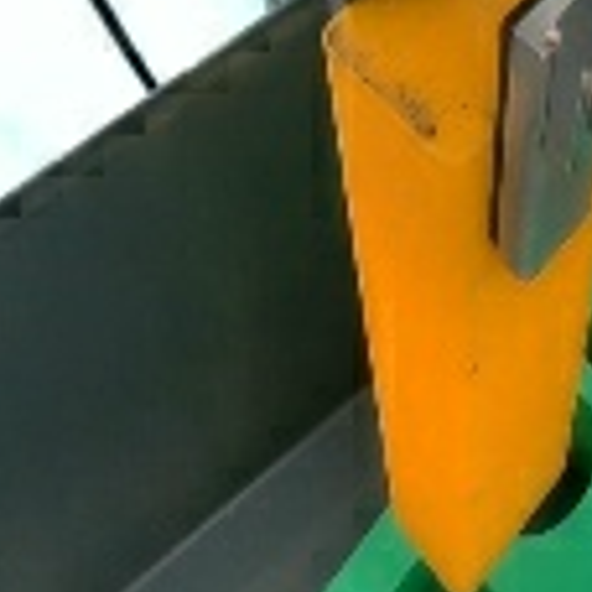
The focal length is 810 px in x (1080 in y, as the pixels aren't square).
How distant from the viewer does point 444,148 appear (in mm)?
132

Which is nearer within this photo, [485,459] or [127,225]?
[485,459]

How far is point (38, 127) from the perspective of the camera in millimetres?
390

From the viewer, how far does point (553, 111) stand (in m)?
0.126

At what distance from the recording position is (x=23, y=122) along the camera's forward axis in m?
0.386

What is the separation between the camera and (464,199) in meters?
0.138

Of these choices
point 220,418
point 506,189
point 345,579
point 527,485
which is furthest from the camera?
point 220,418

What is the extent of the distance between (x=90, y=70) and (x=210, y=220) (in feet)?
0.314

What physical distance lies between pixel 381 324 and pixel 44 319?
173 mm

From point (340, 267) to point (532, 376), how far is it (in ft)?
0.576

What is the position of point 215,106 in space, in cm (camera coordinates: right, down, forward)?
(-3.0, -5.4, 31.9)

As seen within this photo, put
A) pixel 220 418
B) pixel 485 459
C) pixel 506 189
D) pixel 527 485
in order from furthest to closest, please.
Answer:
1. pixel 220 418
2. pixel 527 485
3. pixel 485 459
4. pixel 506 189

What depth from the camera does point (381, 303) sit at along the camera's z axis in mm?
185

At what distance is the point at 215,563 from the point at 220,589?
1.0 centimetres

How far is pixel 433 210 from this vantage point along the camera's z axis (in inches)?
5.66

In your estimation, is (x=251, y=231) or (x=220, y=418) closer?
(x=251, y=231)

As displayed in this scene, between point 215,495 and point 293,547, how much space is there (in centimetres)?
4.1

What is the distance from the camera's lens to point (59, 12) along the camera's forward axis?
0.370 m

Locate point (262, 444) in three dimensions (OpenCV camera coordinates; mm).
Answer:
(-15, 53, 390)

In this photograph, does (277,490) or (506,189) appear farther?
(277,490)

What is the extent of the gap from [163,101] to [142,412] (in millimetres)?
102

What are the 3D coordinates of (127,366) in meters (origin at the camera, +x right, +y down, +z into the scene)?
(-0.068, 0.022, 0.345)

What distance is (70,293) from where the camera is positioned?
323mm
